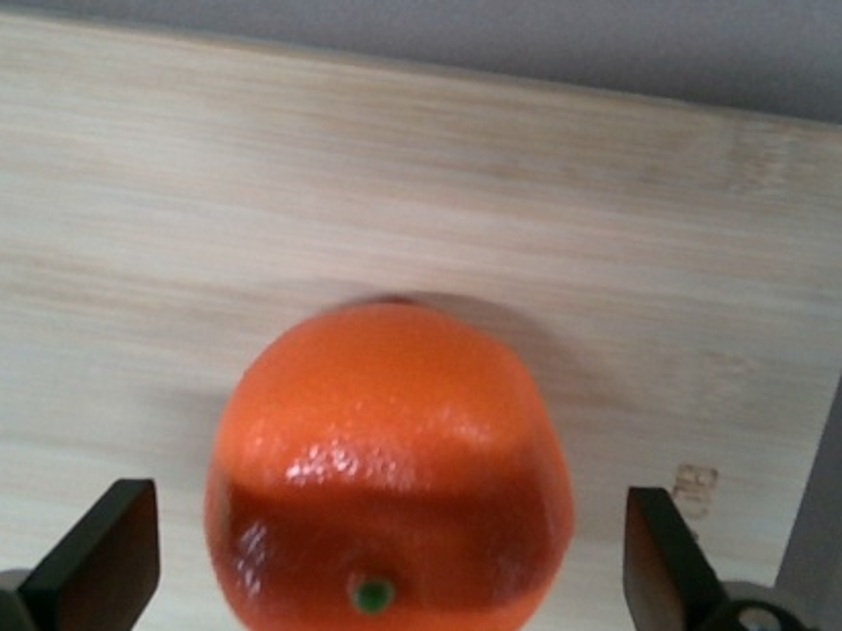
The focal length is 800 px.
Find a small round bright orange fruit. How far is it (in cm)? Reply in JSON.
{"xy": [388, 498], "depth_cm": 14.2}
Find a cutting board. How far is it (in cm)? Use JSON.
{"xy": [56, 222], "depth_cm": 18.5}
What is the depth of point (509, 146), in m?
0.174
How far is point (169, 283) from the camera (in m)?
0.188
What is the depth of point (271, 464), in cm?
14.6
